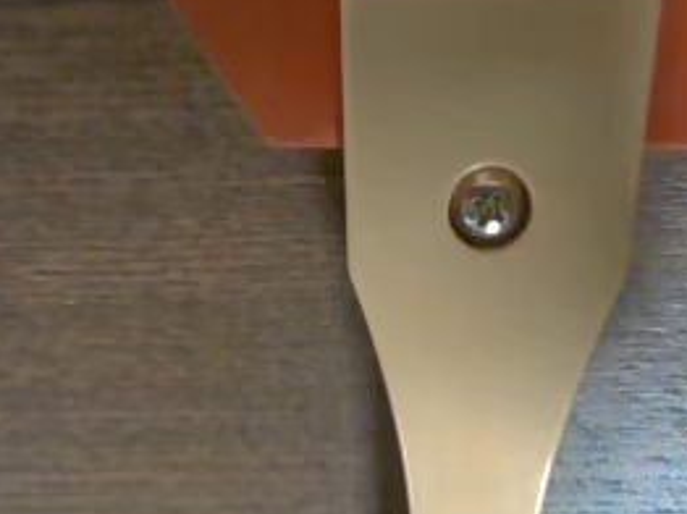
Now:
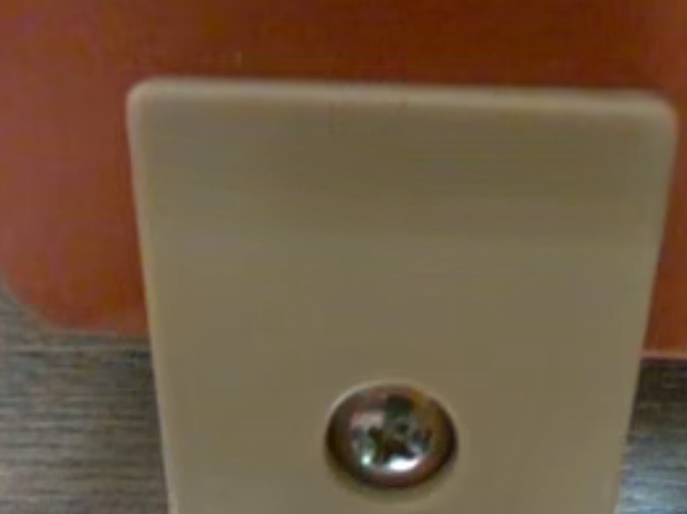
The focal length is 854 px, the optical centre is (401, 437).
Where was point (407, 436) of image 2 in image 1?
[499, 206]
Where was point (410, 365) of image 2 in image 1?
[502, 151]
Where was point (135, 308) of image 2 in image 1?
[329, 128]
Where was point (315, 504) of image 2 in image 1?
[441, 253]
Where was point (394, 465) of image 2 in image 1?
[490, 228]
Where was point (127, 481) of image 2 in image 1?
[291, 282]
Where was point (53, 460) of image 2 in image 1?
[240, 268]
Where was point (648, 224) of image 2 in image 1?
[644, 55]
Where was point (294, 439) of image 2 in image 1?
[430, 207]
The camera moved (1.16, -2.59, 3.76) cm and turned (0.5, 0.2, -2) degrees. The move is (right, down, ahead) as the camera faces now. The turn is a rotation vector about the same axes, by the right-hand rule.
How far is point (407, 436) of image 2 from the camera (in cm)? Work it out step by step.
Match in image 1: (499, 206)
Lens distortion: small
Corrected for the turn = (499, 206) rotated by (-0.5, -0.2, 2) degrees = (504, 218)
Disparity in y = 218 - 436 = -218 px
Pixels from centre = 218 - 437 = -219 px
Depth = (focal length * move down - pixels from centre * move ahead) / disparity = (854 * (-2.59) - (-219) * 3.76) / (-218) = (-2211.86 - (-823.44)) / (-218) = -1388.42 / (-218) = 6.4 cm
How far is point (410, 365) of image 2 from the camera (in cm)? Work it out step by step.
Match in image 1: (502, 151)
Lens distortion: small
Corrected for the turn = (502, 151) rotated by (-0.5, -0.2, 2) degrees = (508, 163)
Disparity in y = 163 - 365 = -202 px
Pixels from centre = 163 - 437 = -274 px
Depth = (focal length * move down - pixels from centre * move ahead) / disparity = (854 * (-2.59) - (-274) * 3.76) / (-202) = (-2211.86 - (-1030.24)) / (-202) = -1181.62 / (-202) = 5.8 cm
